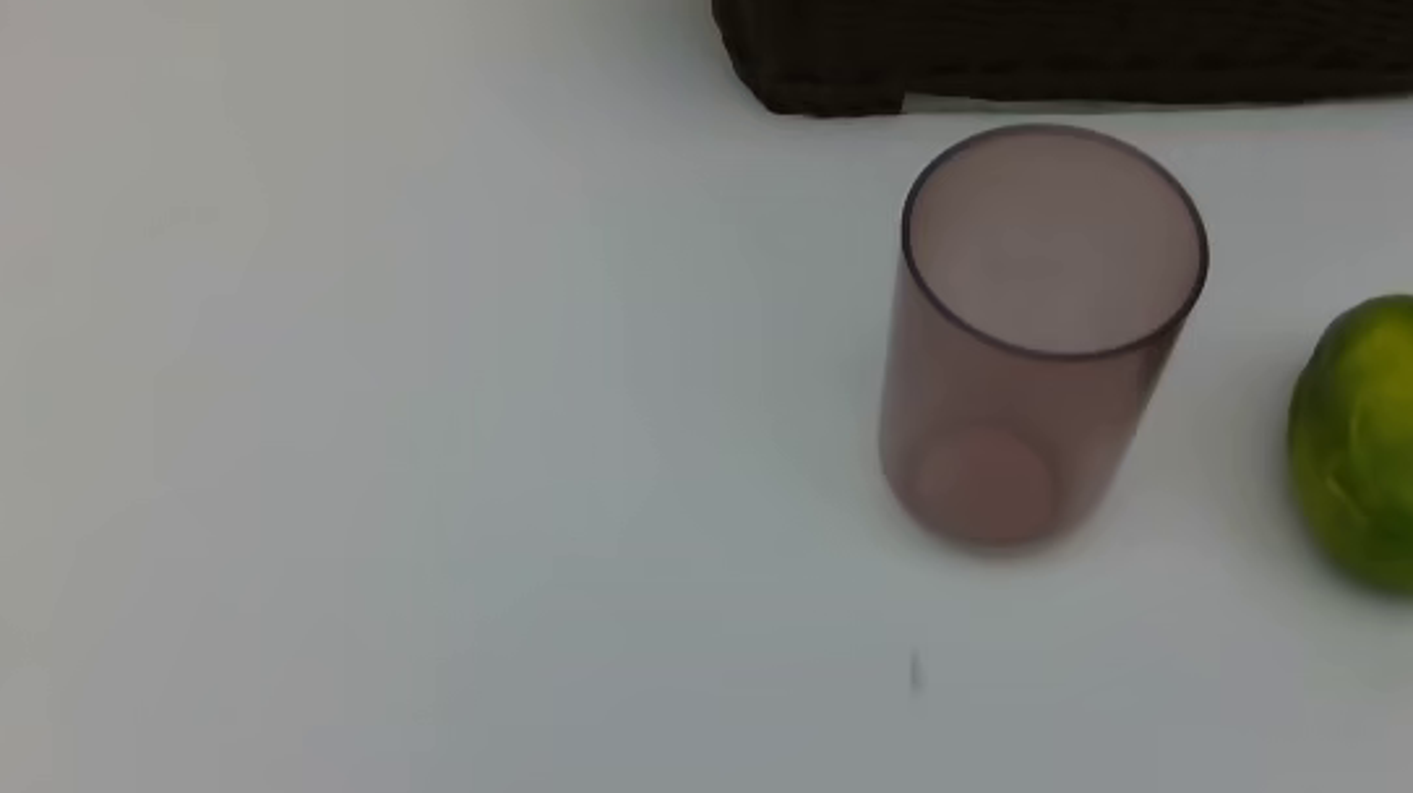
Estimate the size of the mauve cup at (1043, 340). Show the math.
True size: about 10.4 cm
Endpoints: (1022, 541), (1067, 128)
Size in pixels = sqrt((1067 - 1022)^2 + (541 - 128)^2) = 415 px
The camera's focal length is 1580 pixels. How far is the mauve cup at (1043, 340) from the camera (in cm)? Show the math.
Depth = focal length * true size / size in pixels = 1580 * 10.4 / 415 = 39.6 cm
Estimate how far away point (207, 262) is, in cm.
47.1
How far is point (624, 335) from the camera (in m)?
0.461
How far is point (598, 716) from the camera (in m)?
0.398
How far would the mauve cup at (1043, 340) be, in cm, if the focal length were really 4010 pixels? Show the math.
Depth = focal length * true size / size in pixels = 4010 * 10.4 / 415 = 100.5 cm
